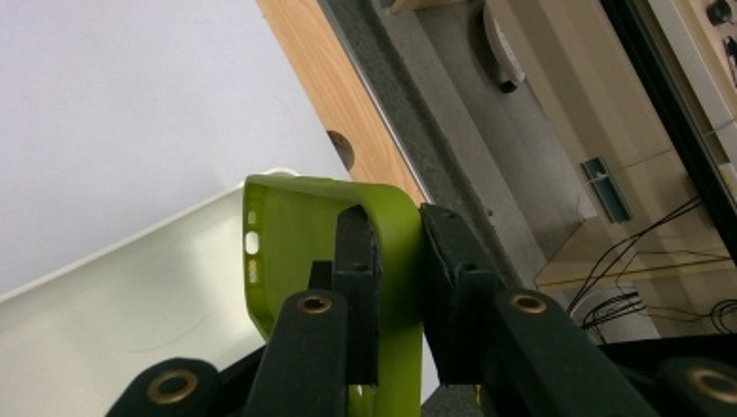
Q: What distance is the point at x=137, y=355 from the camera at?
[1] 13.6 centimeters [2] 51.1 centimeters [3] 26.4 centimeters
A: 3
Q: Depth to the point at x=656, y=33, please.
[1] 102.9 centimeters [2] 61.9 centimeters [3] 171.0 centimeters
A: 1
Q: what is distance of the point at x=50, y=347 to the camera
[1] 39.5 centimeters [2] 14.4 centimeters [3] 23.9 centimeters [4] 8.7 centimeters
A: 3
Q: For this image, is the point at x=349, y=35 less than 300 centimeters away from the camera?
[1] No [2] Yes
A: 2
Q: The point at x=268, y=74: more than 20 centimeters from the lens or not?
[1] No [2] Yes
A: 2
